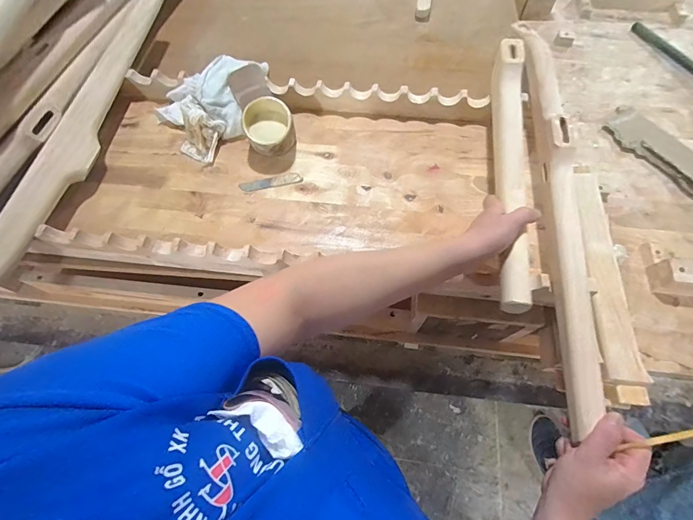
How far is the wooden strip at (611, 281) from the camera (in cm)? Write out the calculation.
Edges: (575, 172), (633, 384)
Real size: about 35.1 cm
Apparent size = sqrt((633 - 575)^2 + (384 - 172)^2) = 220 px
Focal length: about 350 px
Depth = focal length * real size / apparent size = 350 * 35.1 / 220 = 55.8 cm
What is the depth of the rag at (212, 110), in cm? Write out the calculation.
Edges: (180, 147), (268, 67)
Real size: about 21.7 cm
Apparent size = sqrt((268 - 180)^2 + (147 - 67)^2) = 119 px
Depth = focal length * real size / apparent size = 350 * 21.7 / 119 = 63.8 cm
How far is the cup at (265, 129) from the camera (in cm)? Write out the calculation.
Edges: (268, 96), (268, 156)
Real size: about 10.2 cm
Apparent size = 156 - 96 = 60 px
Depth = focal length * real size / apparent size = 350 * 10.2 / 60 = 59.5 cm
